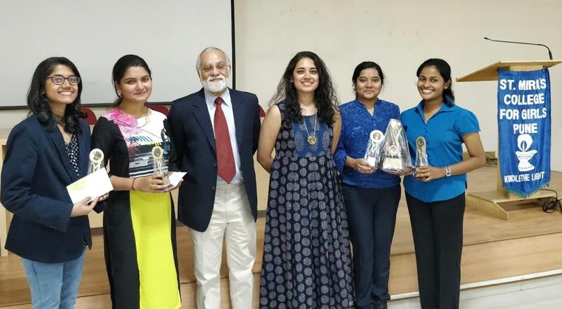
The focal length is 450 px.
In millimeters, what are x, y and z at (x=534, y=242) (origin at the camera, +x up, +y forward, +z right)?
(-608, 3111, 1739)

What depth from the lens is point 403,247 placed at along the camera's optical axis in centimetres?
293

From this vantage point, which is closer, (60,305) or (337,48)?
(60,305)

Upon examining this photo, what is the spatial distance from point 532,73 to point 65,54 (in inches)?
152

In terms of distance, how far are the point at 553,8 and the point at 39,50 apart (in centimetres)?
615

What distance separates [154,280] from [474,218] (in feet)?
8.66

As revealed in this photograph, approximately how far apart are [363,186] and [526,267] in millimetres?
1588

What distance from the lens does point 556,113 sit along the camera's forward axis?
6.14m

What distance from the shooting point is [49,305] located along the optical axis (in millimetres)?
1679

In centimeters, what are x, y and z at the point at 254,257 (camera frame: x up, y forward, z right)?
(-52, 228, -14)

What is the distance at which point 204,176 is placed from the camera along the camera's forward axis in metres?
2.09

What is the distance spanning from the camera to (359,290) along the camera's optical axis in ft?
7.72

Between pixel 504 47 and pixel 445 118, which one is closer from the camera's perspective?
pixel 445 118

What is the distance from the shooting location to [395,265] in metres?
2.80

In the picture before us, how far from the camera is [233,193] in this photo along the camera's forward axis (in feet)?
7.15

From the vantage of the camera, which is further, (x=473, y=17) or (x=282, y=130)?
(x=473, y=17)

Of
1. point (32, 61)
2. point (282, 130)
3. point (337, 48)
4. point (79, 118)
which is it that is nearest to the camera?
point (79, 118)

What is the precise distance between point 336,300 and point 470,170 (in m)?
0.94

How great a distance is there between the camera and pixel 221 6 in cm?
441

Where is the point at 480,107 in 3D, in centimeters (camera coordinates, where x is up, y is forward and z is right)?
(62, 597, 263)

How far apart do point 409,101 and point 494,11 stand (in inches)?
64.5

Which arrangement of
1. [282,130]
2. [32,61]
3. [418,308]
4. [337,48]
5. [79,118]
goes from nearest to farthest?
[79,118] < [282,130] < [418,308] < [32,61] < [337,48]

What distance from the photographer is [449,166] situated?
227 cm
